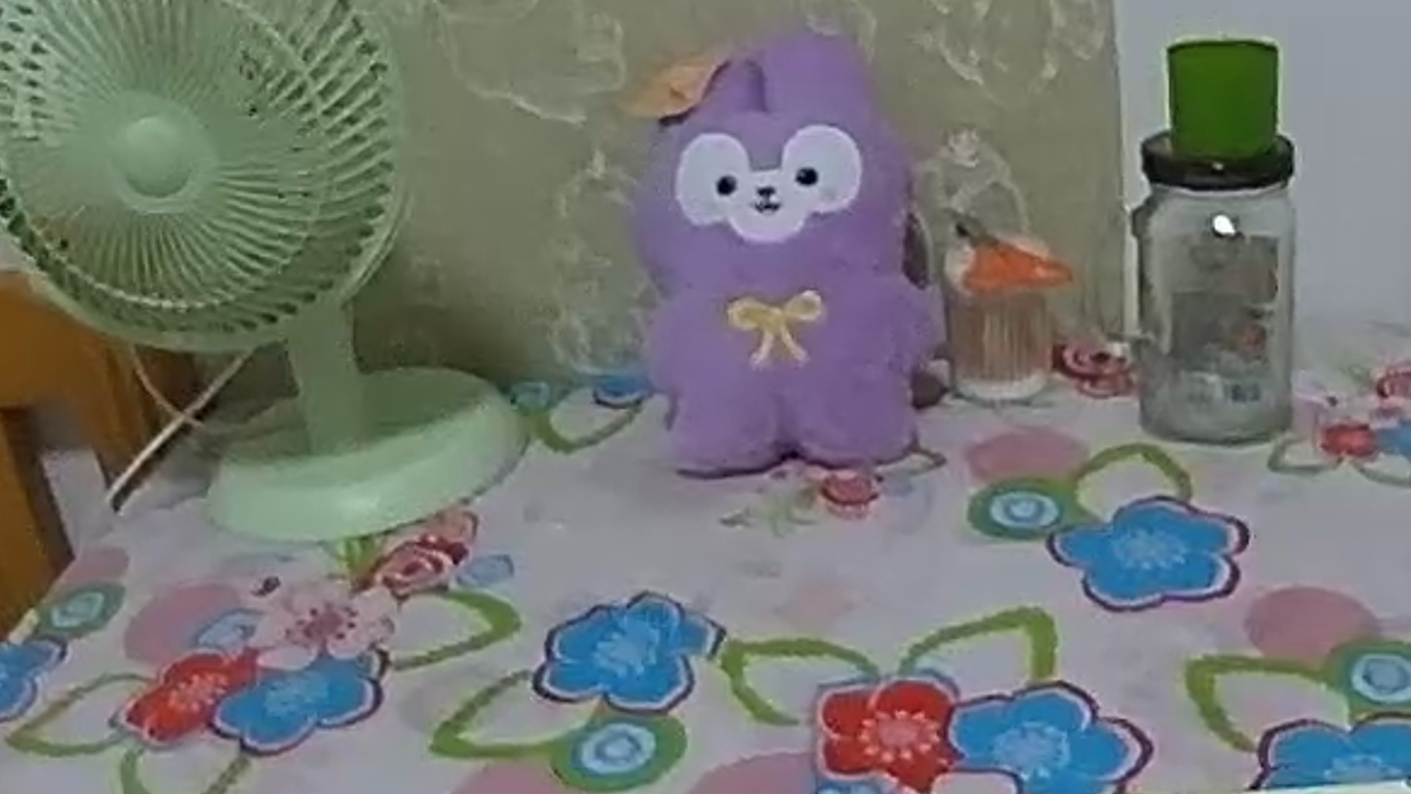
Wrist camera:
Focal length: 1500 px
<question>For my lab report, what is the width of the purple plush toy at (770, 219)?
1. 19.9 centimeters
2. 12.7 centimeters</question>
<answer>2</answer>
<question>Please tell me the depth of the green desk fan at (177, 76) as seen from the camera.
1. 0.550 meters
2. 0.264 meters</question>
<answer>1</answer>
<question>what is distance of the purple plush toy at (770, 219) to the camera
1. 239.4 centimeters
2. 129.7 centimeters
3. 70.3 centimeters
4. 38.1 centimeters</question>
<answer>3</answer>
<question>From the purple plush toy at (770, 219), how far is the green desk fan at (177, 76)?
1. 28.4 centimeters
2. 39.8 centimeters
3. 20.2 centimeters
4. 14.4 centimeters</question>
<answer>1</answer>
